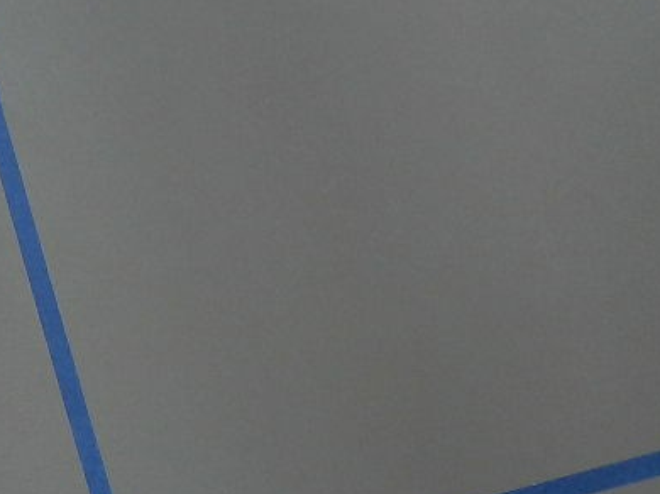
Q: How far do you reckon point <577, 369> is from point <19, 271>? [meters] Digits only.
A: 0.253
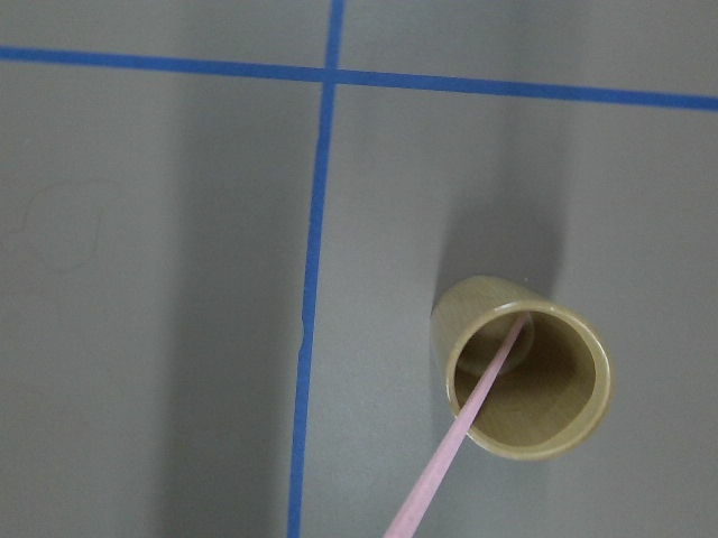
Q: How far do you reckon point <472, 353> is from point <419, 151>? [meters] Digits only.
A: 0.153
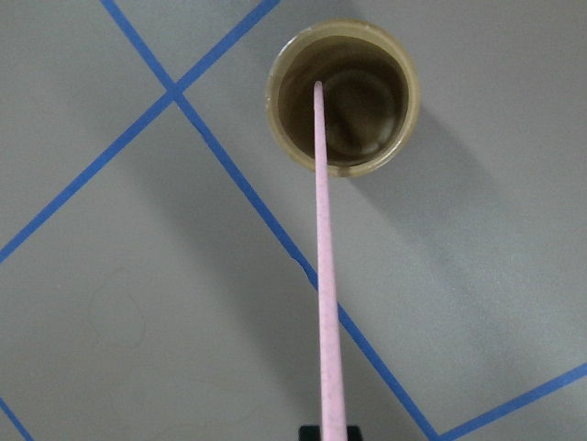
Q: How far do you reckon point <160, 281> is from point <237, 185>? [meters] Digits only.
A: 0.127
